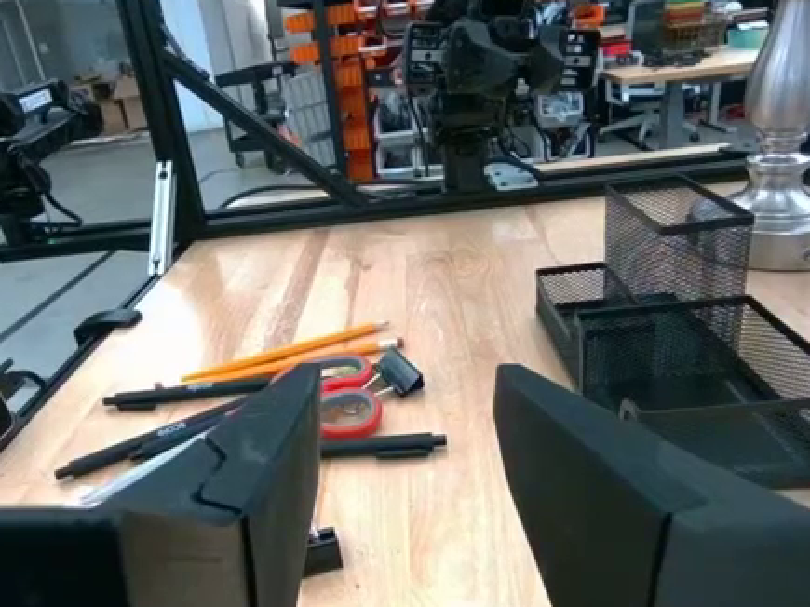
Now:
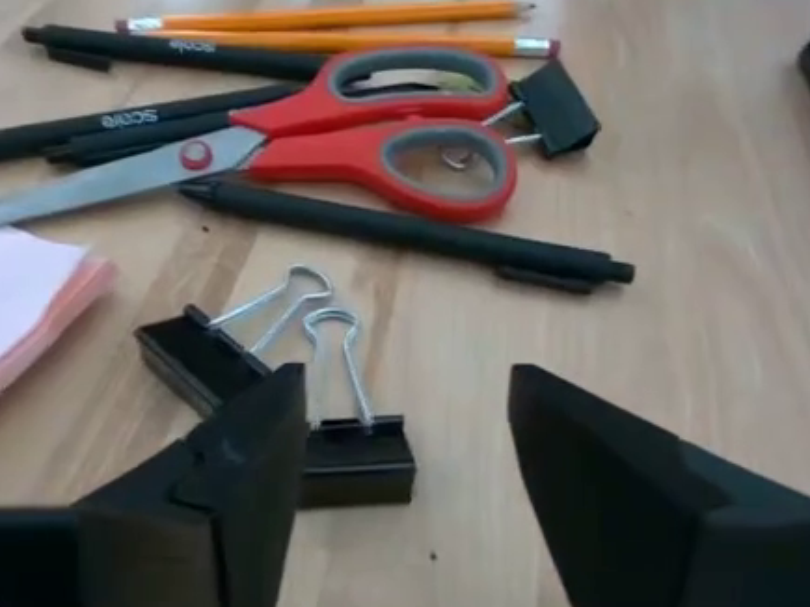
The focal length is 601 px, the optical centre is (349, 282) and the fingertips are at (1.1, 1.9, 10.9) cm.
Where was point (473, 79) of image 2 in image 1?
[354, 367]
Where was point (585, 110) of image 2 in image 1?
[413, 369]
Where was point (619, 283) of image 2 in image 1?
[441, 446]
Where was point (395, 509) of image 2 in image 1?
[335, 571]
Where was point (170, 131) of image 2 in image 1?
[195, 430]
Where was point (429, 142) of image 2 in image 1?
[334, 403]
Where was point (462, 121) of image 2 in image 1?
[350, 388]
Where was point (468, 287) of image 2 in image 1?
[364, 467]
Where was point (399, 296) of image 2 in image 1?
[329, 480]
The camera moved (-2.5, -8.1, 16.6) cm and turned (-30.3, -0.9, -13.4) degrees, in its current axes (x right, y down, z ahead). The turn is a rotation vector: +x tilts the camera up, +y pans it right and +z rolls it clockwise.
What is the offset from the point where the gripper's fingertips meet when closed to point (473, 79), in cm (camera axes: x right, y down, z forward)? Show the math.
Match in image 1: (354, 367)
Lens distortion: small
With the camera's turn undone = (354, 367) rotated by (30.3, 0.9, 13.4) degrees = (383, 39)
Disparity in x = 383 - 473 = -90 px
Pixels from centre = 383 - 349 = 34 px
Depth = (focal length * move right - pixels from centre * move ahead) / disparity = (601 * (-2.5) - 34 * 16.6) / (-90) = (-1502.5 - 564.4) / (-90) = -2066.9 / (-90) = 23.0 cm
Right of the camera = (x - centre x) * depth / focal length = (473 - 349) * 23.0 / 601 = 4.7 cm
Down from the camera = (y - centre y) * depth / focal length = (79 - 282) * 23.0 / 601 = -7.8 cm
From the fingertips = (right, down, depth) - fingertips = (4.7, -7.8, 23.0) - (1.1, 1.9, 10.9) = (3.6, -9.7, 12.1) cm
Between the fingers? no
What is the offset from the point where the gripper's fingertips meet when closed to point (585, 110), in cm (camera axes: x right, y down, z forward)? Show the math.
Match in image 1: (413, 369)
Lens distortion: small
With the camera's turn undone = (413, 369) rotated by (30.3, 0.9, 13.4) degrees = (443, 57)
Disparity in x = 443 - 585 = -142 px
Pixels from centre = 443 - 349 = 94 px
Depth = (focal length * move right - pixels from centre * move ahead) / disparity = (601 * (-2.5) - 94 * 16.6) / (-142) = (-1502.5 - 1560.4) / (-142) = -3062.9 / (-142) = 21.6 cm
Right of the camera = (x - centre x) * depth / focal length = (585 - 349) * 21.6 / 601 = 8.5 cm
Down from the camera = (y - centre y) * depth / focal length = (110 - 282) * 21.6 / 601 = -6.2 cm
From the fingertips = (right, down, depth) - fingertips = (8.5, -6.2, 21.6) - (1.1, 1.9, 10.9) = (7.4, -8.1, 10.7) cm
Between the fingers? no
